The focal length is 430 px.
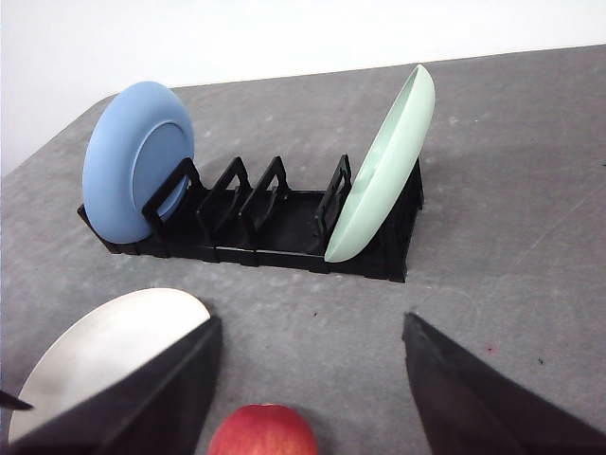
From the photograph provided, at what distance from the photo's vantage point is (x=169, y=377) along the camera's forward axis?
0.088 metres

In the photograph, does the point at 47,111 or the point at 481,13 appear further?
the point at 47,111

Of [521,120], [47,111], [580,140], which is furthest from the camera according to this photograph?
[47,111]

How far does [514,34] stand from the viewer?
2.173 feet

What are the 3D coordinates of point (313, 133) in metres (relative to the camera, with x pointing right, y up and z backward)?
(0.004, 0.144, -0.662)

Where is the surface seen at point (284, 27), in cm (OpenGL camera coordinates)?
(-4.9, 36.1, -78.3)

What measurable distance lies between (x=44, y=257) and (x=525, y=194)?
63.5cm

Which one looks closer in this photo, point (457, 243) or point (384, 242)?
point (384, 242)

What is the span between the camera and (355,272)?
0.437 meters

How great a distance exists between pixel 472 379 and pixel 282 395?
30.9 cm

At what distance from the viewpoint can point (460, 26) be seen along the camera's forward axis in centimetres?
68.1

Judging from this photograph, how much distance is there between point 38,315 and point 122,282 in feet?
0.366

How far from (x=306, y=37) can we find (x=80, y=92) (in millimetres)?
617

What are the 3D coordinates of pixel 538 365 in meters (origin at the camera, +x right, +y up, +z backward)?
(0.174, -0.107, -0.331)

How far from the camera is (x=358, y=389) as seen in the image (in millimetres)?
355

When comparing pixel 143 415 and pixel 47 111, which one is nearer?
pixel 143 415

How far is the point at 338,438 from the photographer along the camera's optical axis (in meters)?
0.331

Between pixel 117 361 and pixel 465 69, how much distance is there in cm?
63.0

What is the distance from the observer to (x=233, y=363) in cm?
40.5

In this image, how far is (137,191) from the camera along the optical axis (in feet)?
1.579

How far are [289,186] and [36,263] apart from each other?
1.235ft

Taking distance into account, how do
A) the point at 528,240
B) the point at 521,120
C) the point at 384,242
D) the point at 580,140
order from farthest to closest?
the point at 521,120 > the point at 580,140 > the point at 528,240 > the point at 384,242

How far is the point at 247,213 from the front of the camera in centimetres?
45.3
